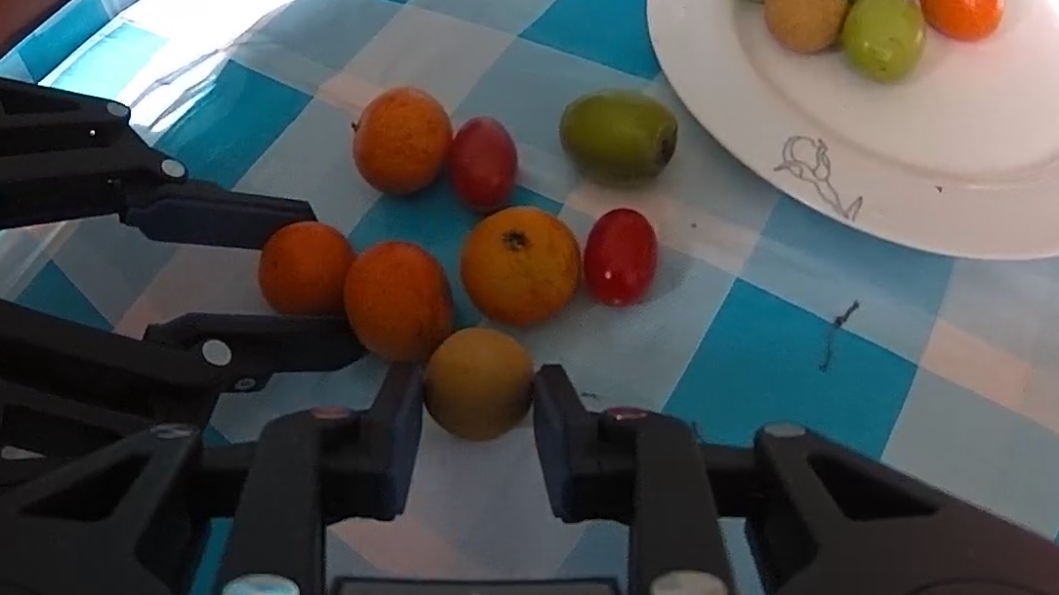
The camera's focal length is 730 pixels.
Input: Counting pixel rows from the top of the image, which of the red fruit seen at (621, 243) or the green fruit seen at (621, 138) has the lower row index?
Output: The green fruit
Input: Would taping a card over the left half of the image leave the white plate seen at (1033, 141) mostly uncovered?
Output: Yes
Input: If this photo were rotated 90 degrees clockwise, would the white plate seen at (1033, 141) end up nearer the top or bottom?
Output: Bottom
